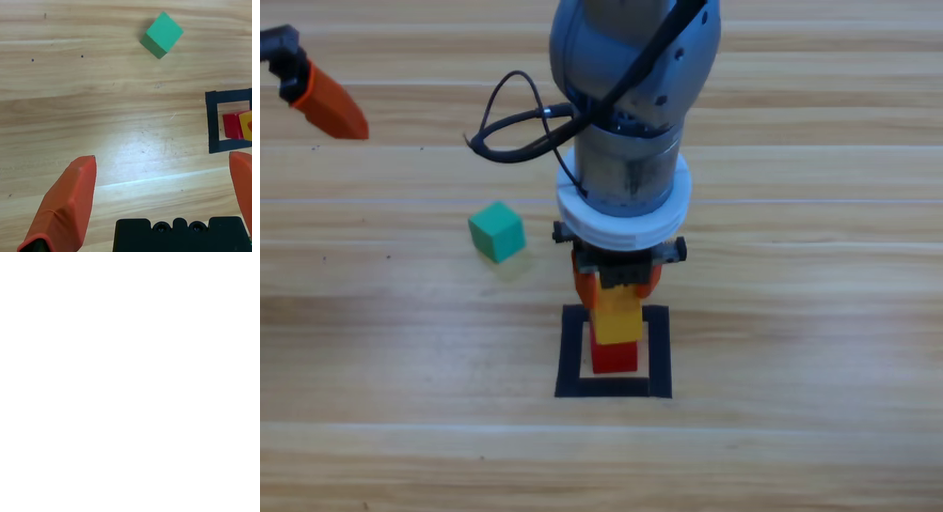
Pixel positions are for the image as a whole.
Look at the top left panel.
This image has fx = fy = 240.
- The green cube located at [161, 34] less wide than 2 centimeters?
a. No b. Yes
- a.
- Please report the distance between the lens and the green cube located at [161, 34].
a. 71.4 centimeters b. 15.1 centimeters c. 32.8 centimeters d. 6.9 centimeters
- c.
